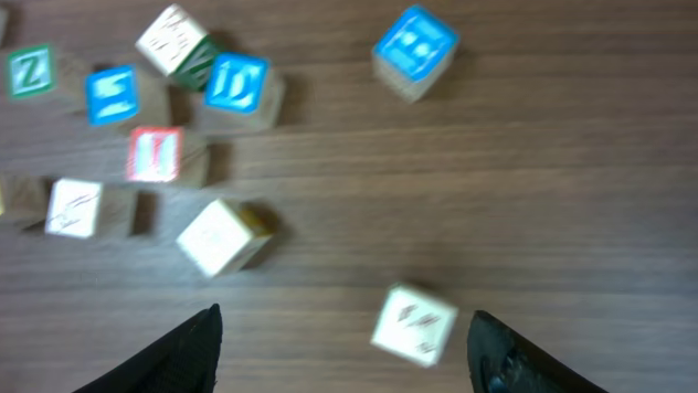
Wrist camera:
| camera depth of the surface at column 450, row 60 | 8 in |
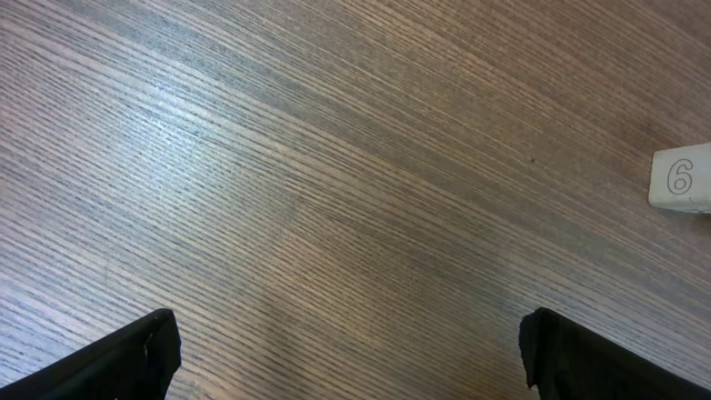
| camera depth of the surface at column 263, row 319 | 6 in |
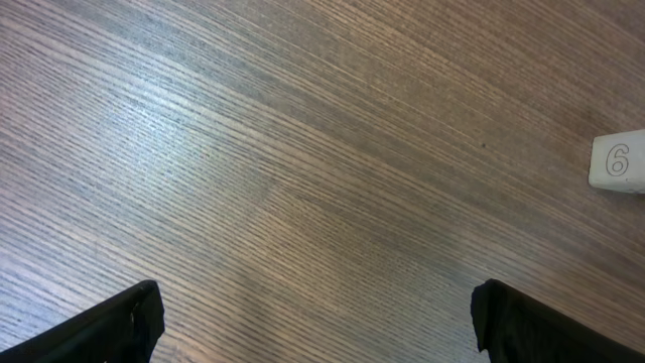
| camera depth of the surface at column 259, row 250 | 6 in |
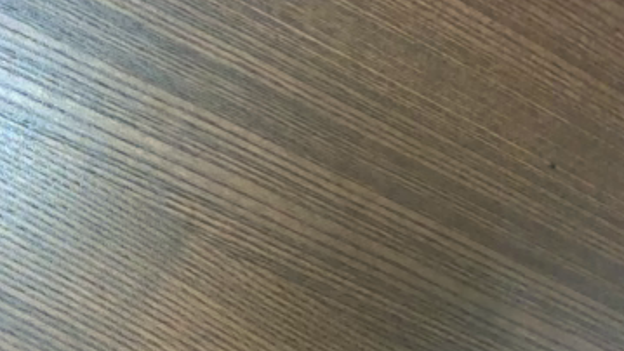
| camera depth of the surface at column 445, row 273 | 7 in |
